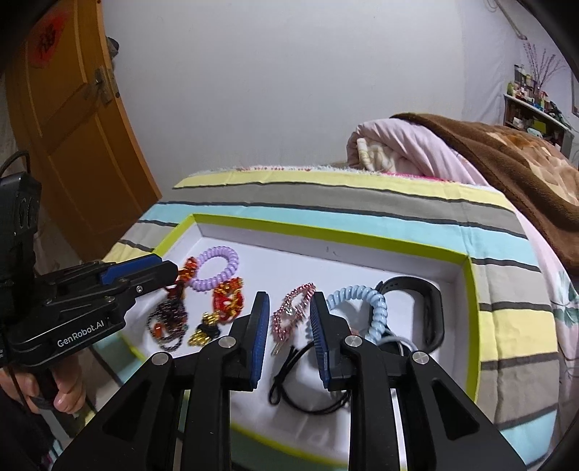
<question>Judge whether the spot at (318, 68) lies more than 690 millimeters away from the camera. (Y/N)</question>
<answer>Y</answer>
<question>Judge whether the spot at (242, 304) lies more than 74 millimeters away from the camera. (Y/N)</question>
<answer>Y</answer>
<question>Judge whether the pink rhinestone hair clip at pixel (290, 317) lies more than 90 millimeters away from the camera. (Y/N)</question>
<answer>Y</answer>
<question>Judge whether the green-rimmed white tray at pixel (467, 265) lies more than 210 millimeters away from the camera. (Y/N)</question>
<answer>N</answer>
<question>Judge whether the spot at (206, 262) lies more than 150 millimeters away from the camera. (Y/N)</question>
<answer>Y</answer>
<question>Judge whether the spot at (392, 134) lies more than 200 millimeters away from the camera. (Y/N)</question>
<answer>Y</answer>
